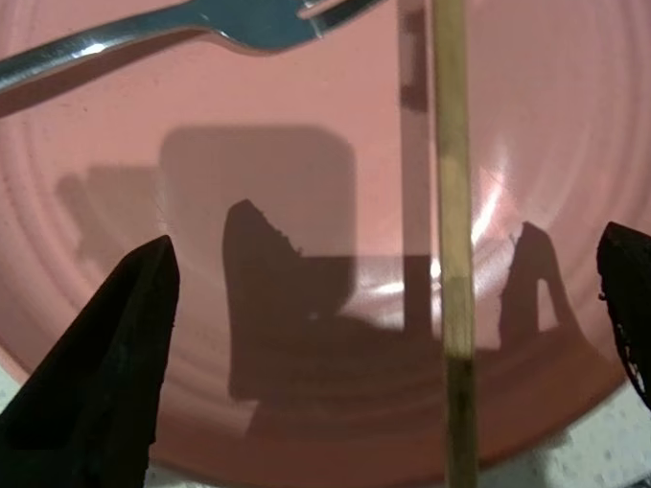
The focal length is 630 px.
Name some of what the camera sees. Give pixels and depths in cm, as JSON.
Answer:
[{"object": "slim silver metal fork", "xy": [100, 38], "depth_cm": 16.3}, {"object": "large flat round pink plate", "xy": [138, 216], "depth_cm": 17.2}]

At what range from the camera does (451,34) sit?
0.538 feet

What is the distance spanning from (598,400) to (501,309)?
33 mm

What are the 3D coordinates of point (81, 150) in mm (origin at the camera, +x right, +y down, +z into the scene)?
(-67, -26, 175)

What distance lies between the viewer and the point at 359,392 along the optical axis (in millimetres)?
159

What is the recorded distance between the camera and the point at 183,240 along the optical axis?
0.559ft

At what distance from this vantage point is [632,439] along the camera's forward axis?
0.534ft

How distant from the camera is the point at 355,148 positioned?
0.173 metres

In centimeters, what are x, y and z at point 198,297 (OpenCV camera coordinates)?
(-3.4, 1.5, 16.7)

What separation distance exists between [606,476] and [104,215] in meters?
0.154

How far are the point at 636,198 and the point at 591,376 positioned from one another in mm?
48

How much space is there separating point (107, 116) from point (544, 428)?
0.140 m

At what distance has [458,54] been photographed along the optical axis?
0.536 ft

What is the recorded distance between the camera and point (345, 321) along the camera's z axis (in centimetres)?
16.5

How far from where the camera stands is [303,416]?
0.514 ft
